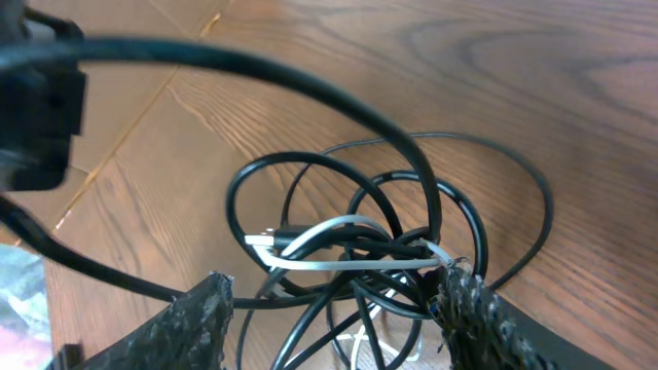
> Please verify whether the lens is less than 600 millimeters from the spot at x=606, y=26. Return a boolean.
true
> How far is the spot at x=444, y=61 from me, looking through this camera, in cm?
37.2 centimeters
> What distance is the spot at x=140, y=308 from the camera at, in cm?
46.8 centimeters
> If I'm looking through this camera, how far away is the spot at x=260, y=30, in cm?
62.7 centimeters
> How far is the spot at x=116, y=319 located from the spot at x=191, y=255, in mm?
163 millimeters
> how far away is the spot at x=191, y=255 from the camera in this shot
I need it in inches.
18.0 inches
